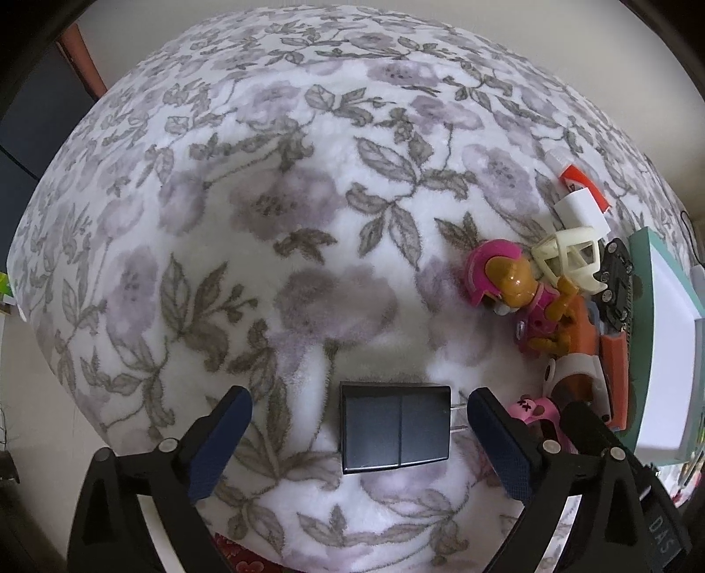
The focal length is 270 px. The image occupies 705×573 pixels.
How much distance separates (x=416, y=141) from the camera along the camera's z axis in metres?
0.171

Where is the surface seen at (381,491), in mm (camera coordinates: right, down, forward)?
(13, 101, 126)

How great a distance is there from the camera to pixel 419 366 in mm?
142

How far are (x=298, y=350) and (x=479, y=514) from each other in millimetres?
155

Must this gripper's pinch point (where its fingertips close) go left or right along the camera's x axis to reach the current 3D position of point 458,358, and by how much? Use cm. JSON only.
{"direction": "right", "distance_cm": 5.7}

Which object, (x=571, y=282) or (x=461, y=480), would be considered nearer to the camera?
(x=571, y=282)

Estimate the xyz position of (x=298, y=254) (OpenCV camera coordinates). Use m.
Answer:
(-0.033, -0.032, 0.151)

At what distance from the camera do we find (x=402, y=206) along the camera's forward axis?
16.0 centimetres

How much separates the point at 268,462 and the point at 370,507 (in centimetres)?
6.3

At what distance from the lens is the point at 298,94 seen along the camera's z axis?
179 mm

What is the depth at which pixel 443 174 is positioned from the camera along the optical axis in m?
0.166

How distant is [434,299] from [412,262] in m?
0.025

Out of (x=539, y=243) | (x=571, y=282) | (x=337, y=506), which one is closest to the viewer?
(x=571, y=282)

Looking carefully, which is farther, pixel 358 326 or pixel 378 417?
pixel 358 326

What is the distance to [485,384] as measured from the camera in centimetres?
14.1

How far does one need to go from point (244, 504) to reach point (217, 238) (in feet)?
0.539

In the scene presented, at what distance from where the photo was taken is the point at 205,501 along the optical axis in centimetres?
11.8

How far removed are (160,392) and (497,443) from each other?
18.3cm

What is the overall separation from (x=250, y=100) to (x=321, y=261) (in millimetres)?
184

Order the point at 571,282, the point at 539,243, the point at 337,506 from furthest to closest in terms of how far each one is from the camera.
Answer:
the point at 539,243 > the point at 337,506 > the point at 571,282

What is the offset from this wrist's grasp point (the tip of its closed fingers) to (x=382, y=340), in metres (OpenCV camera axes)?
(0.014, -0.019, 0.013)

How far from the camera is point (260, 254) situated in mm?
150

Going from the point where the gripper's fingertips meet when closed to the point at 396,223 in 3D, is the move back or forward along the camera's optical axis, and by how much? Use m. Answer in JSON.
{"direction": "forward", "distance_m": 0.026}

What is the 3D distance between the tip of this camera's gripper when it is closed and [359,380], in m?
0.009

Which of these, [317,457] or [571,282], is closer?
[571,282]

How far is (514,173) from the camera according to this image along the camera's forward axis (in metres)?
0.172

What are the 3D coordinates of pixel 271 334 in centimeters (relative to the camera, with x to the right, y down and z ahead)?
(-4.6, 1.3, 14.2)
